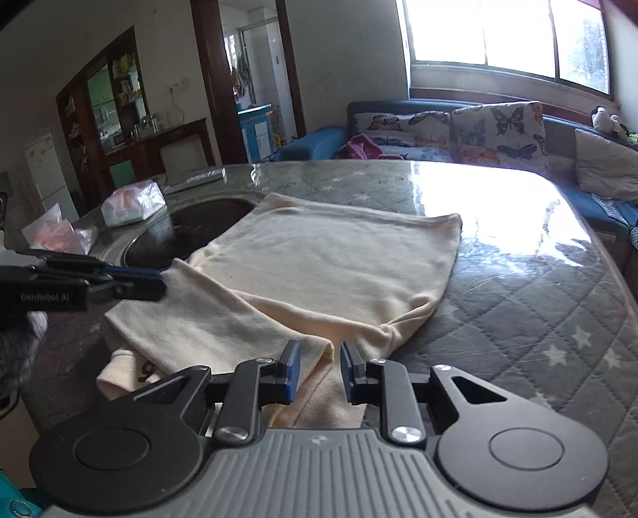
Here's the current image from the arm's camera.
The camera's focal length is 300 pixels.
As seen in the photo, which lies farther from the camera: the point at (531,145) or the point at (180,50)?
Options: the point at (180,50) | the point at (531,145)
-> the point at (180,50)
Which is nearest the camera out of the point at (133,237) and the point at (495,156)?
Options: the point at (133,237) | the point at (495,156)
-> the point at (133,237)
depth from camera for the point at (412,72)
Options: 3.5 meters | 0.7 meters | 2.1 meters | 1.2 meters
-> 2.1 meters
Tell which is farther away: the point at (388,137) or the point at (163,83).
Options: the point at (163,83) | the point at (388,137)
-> the point at (163,83)
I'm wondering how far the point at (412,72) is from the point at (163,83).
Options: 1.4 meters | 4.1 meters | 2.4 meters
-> 2.4 meters
